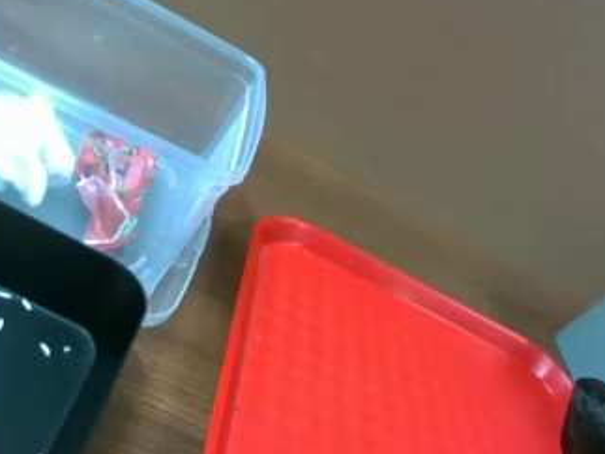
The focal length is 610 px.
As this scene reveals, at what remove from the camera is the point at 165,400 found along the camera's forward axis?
0.301m

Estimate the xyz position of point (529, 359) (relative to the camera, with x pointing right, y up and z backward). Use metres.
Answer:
(0.187, -0.109, -0.521)

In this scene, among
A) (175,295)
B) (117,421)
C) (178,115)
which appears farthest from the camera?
(178,115)

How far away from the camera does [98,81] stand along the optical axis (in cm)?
44.0

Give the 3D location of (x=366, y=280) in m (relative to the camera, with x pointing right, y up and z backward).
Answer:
(0.049, -0.042, -0.489)

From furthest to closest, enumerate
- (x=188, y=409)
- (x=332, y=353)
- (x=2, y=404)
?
(x=332, y=353) → (x=188, y=409) → (x=2, y=404)

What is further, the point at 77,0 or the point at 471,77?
the point at 471,77

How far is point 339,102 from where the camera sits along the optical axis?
600mm

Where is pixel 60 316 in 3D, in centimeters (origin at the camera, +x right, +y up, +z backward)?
(-12.0, -4.4, -29.8)

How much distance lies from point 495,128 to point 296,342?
0.343 metres

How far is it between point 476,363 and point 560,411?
77 millimetres

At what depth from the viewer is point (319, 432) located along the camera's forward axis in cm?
33.9

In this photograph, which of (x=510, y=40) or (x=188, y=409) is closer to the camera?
(x=188, y=409)

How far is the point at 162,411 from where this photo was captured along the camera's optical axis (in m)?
0.294

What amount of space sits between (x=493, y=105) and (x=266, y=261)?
303 mm

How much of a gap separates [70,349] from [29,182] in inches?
3.66

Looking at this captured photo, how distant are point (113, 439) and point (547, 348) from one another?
437 millimetres

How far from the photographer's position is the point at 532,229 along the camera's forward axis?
67.2 centimetres

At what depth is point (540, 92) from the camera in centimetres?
59.1

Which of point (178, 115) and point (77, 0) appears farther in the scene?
point (178, 115)

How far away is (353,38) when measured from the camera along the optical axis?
1.859 ft

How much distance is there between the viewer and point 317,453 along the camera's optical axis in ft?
1.072

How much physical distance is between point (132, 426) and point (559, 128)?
505 millimetres
